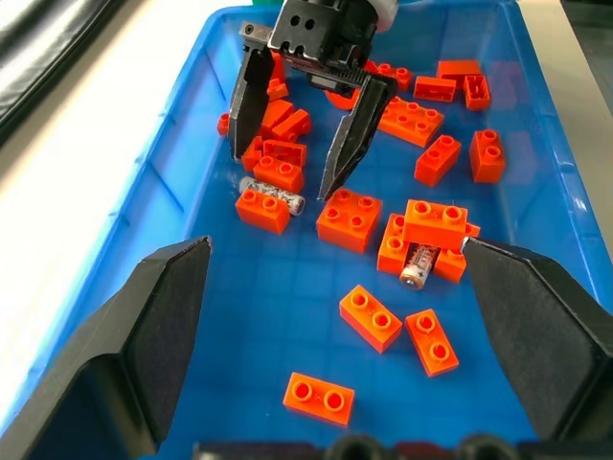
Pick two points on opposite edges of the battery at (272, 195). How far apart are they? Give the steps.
Actual size ≈ 4.6 cm
Endpoints: (240, 182), (303, 208)
Apparent size = √((303 - 240)² + (208 - 182)²) = 68 px
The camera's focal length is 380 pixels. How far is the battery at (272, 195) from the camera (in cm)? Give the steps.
Distance = focal length · actual size / apparent size = 380 · 4.6 / 68 = 25.7 cm
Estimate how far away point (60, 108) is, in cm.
32.8
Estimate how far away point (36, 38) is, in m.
0.365
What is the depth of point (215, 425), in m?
0.182
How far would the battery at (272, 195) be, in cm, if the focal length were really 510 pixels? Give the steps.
Distance = focal length · actual size / apparent size = 510 · 4.6 / 68 = 34.5 cm
